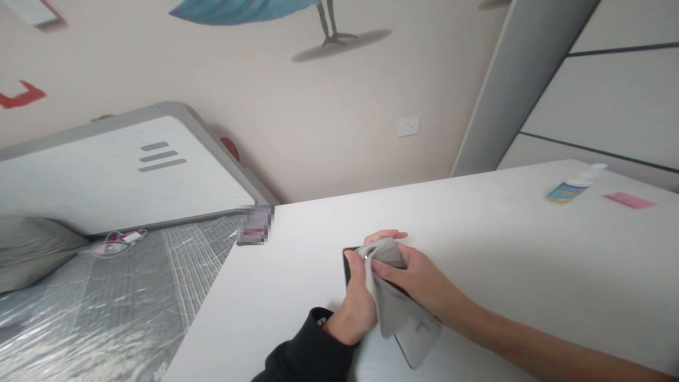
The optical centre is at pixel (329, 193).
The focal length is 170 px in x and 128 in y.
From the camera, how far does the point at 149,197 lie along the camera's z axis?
77.7 centimetres

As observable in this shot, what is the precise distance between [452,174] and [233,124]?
45.58 inches

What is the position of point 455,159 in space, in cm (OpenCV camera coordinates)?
(62.9, -22.6, 83.8)

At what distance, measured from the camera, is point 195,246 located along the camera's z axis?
0.727 m

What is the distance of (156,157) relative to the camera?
61.3 centimetres

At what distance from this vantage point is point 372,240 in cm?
23.3

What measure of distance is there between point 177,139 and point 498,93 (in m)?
1.101

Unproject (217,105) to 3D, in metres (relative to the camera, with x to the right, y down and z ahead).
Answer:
(-0.524, -0.553, 0.791)

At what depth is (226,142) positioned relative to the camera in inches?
27.73

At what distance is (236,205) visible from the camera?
807 mm

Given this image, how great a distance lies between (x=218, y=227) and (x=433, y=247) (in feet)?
2.857

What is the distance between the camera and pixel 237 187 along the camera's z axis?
0.747m

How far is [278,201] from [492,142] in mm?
1018

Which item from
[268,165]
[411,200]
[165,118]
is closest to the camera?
[411,200]

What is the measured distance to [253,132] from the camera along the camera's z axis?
83.5 cm

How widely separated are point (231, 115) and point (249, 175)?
409 millimetres

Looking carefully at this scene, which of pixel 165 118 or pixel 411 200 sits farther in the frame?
pixel 165 118

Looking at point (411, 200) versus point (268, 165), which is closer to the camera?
point (411, 200)

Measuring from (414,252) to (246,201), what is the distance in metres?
0.767

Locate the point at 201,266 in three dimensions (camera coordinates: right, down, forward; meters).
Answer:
(-0.469, 0.357, 0.618)

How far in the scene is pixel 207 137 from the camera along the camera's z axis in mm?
576

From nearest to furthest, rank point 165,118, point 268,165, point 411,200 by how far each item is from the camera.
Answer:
point 411,200
point 165,118
point 268,165
